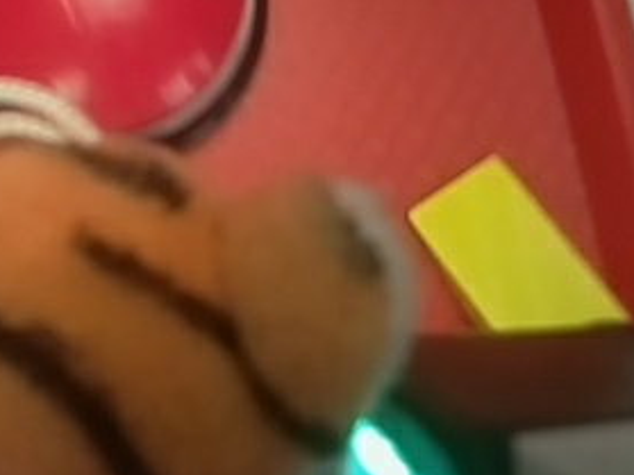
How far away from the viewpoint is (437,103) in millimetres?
220

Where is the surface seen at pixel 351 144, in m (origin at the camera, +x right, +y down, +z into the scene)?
(0.010, -0.026, 0.216)

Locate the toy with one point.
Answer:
(121, 380)

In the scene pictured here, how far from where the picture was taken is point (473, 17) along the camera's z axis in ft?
0.722

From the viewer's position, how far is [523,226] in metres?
0.220

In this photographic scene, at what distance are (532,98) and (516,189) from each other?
27 mm

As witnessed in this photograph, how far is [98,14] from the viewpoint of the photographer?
0.170 metres

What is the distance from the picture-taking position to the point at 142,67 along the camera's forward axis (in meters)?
0.175

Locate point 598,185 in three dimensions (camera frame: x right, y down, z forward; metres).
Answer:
(0.078, -0.015, 0.230)

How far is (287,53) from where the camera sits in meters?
0.210

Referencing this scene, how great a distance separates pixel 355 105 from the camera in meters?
0.215

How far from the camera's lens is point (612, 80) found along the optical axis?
0.717 feet
